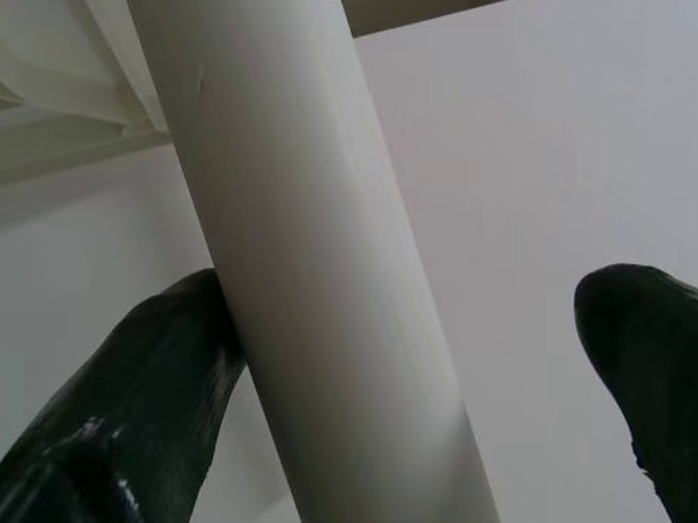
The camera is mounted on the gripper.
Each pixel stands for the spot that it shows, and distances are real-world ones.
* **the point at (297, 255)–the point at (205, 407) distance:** 24 millimeters
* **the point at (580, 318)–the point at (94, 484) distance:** 80 millimeters
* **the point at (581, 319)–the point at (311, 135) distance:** 60 millimeters
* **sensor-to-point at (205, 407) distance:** 75 millimeters
